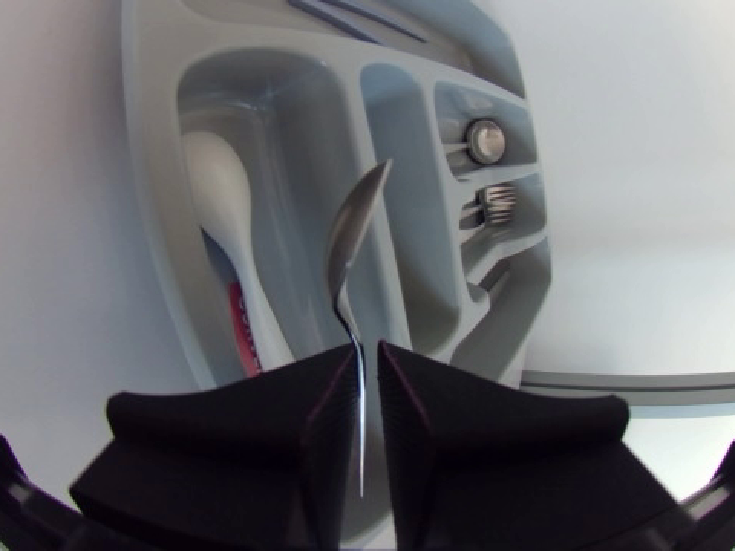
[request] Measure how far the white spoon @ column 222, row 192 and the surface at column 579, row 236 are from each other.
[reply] Approx. 64.5 cm
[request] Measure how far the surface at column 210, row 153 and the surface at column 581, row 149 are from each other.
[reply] Approx. 61.5 cm
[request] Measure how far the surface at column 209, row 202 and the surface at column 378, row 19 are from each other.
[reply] Approx. 17.9 cm
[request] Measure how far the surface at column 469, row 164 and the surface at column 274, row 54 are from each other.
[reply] Approx. 24.1 cm
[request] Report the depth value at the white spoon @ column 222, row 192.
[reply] Approx. 10.1 cm
